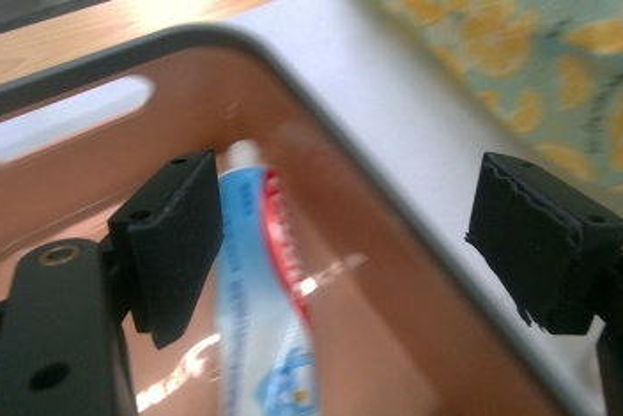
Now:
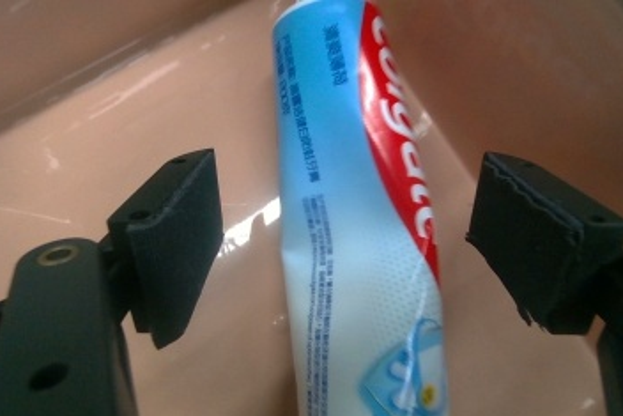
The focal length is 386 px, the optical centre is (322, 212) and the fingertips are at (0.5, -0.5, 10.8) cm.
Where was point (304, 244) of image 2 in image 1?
[227, 313]
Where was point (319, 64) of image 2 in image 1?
[238, 203]
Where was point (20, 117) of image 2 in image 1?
[43, 236]
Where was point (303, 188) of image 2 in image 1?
[229, 276]
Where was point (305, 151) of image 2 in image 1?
[230, 254]
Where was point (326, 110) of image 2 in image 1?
[242, 229]
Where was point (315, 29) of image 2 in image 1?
[237, 184]
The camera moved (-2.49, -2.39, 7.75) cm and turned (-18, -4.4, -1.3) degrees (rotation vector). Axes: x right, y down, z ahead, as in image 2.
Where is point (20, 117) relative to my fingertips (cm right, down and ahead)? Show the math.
In image 1: (43, 236)
Lens distortion: small
With the camera's turn undone = (43, 236) rotated by (18, 4.4, 1.3) degrees = (79, 108)
Shift in x = 79 - 20 = 59 px
Pixels from centre = 79 - 322 = -243 px
Depth = (focal length · move right - pixels from centre · move ahead) / shift = (386 · (-2.49) - (-243) · 7.75) / 59 = (-961.14 - (-1883.25)) / 59 = 922.11 / 59 = 15.6 cm
Right of the camera ≈ -12.4 cm
Down from the camera ≈ -3.9 cm
From the fingertips = (right, down, depth) - fingertips = (-12.4, -3.9, 15.6) - (0.5, -0.5, 10.8) = (-12.9, -3.4, 4.8) cm
Would the fingertips close on that exact spot? no
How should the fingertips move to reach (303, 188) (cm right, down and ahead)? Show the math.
In image 1: (229, 276)
Lens distortion: small
With the camera's turn undone = (229, 276) rotated by (18, 4.4, 1.3) degrees = (260, 152)
Shift in x = 260 - 303 = -43 px
Pixels from centre = 260 - 322 = -62 px
Depth = (focal length · move right - pixels from centre · move ahead) / shift = (386 · (-2.49) - (-62) · 7.75) / (-43) = (-961.14 - (-480.5)) / (-43) = -480.64 / (-43) = 11.2 cm
Right of the camera = (x - centre x) · depth / focal length = (303 - 322) · 11.2 / 386 = -0.6 cm
Down from the camera = (y - centre y) · depth / focal length = (188 - 212) · 11.2 / 386 = -0.7 cm
From the fingertips = (right, down, depth) - fingertips = (-0.6, -0.7, 11.2) - (0.5, -0.5, 10.8) = (-1.1, -0.2, 0.4) cm
Would the fingertips close on that exact spot? yes
